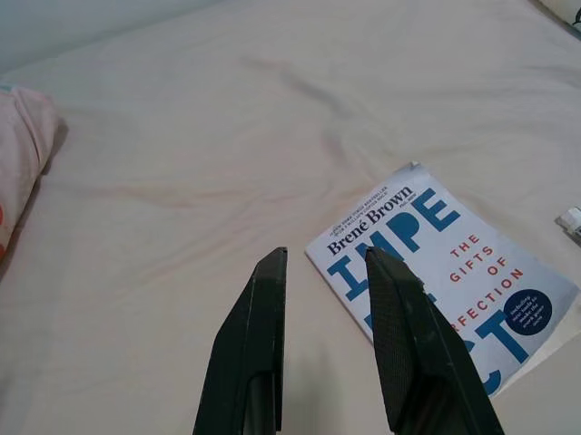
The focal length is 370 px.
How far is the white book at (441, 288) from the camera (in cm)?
30.1
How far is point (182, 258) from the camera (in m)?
0.410
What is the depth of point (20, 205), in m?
0.489
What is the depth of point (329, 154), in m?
0.446
